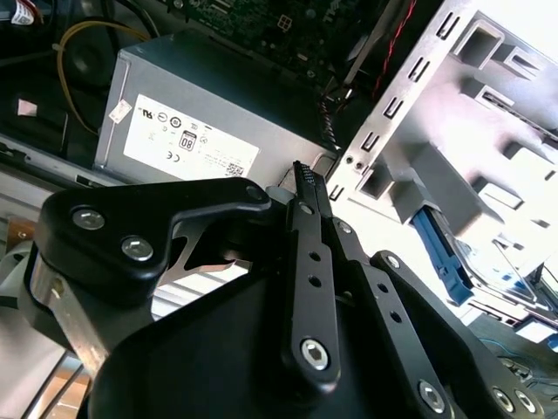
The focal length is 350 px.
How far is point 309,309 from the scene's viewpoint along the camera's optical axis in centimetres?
7.3

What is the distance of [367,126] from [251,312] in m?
0.143

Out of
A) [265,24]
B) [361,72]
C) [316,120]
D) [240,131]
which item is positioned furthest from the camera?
[265,24]

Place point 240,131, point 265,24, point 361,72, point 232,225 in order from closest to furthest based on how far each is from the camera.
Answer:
point 232,225 → point 361,72 → point 240,131 → point 265,24

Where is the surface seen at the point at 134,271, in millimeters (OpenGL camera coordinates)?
(-29, -13, -69)

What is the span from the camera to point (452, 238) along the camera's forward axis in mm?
323

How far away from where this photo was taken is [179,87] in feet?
0.642

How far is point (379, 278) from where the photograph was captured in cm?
9.7

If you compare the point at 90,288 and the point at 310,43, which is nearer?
the point at 90,288

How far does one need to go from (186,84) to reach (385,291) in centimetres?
15.9

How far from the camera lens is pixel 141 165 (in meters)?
0.222

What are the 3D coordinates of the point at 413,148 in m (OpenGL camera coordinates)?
(0.144, 0.062, -0.366)

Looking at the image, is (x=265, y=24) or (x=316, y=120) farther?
(x=265, y=24)

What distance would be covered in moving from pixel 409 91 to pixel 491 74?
0.680ft

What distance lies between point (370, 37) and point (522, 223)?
0.365 meters

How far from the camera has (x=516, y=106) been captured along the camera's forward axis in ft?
1.107

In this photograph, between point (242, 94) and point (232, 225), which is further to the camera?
point (242, 94)

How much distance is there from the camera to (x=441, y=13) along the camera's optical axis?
15.8 cm

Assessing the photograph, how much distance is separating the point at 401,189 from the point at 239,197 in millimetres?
323

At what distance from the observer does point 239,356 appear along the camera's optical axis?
6.5 cm

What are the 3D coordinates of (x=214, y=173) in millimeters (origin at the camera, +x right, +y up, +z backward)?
(-41, 22, -223)

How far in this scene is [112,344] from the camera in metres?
0.064

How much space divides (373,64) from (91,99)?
29.0 centimetres
